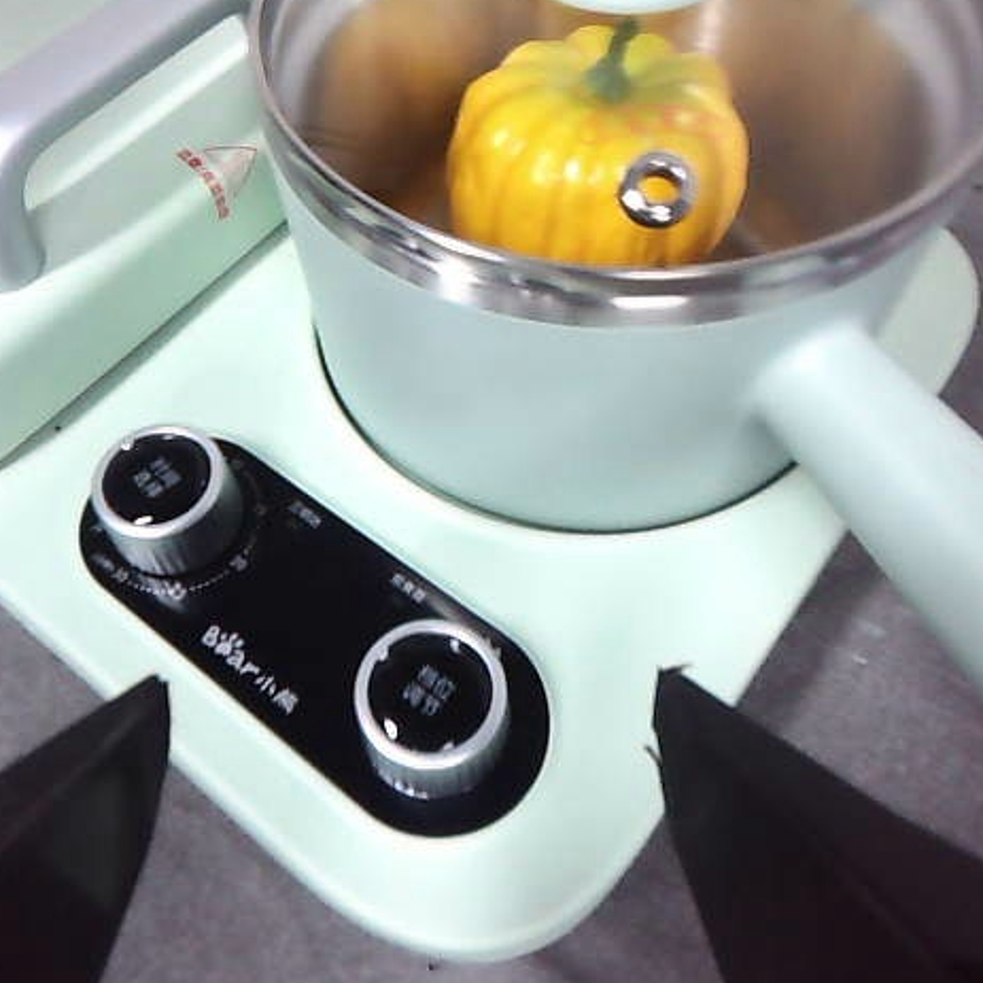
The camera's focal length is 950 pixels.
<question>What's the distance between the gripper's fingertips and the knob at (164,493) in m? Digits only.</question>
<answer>0.126</answer>
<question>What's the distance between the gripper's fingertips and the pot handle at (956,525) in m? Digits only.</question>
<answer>0.106</answer>
